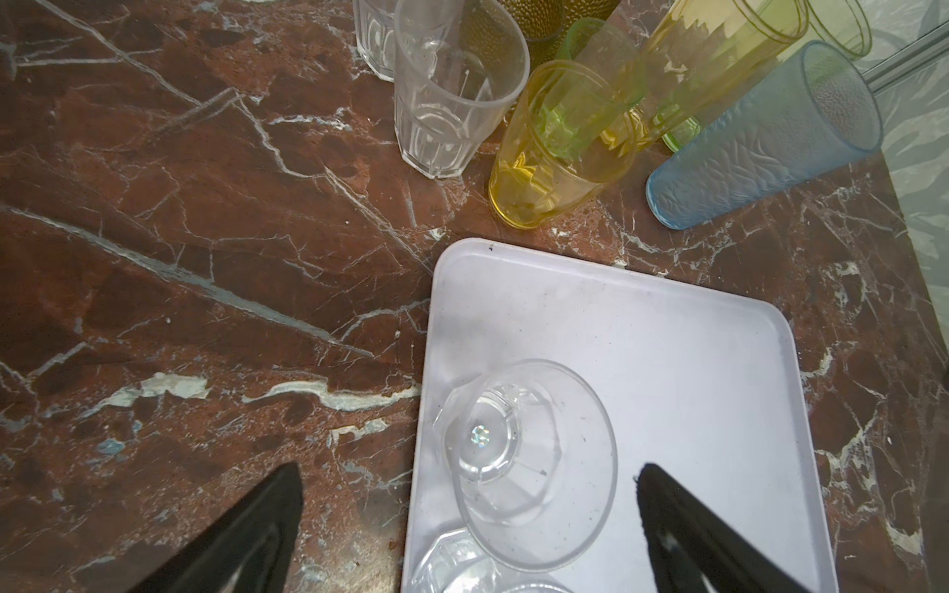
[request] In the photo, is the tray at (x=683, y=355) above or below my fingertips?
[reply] In the photo, the tray at (x=683, y=355) is above the fingertips.
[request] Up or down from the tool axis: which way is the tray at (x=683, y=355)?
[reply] Shift down.
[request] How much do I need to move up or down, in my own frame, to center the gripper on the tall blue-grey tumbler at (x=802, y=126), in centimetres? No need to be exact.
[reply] Nudge it 8 centimeters up.
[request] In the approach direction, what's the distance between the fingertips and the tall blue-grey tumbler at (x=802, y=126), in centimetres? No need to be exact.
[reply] It's 18 centimeters.
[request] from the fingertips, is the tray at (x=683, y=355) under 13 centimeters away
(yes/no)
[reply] no
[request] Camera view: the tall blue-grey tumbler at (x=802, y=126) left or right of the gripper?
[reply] Easy: right.
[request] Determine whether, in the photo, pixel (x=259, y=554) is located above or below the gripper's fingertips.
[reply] In the photo, pixel (x=259, y=554) is below the gripper's fingertips.
